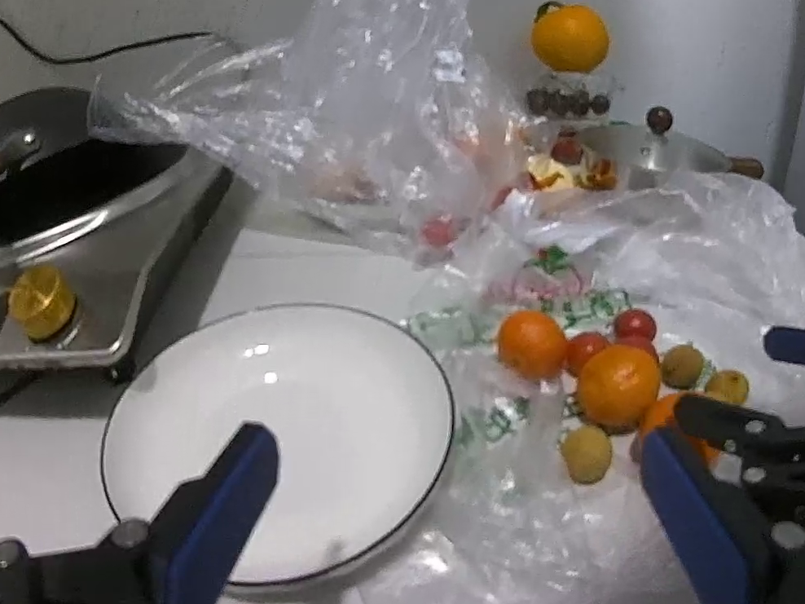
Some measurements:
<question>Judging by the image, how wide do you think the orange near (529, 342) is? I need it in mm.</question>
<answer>40 millimeters.</answer>
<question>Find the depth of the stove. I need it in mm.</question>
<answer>201 millimeters.</answer>
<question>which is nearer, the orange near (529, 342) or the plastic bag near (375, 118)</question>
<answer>The orange.</answer>
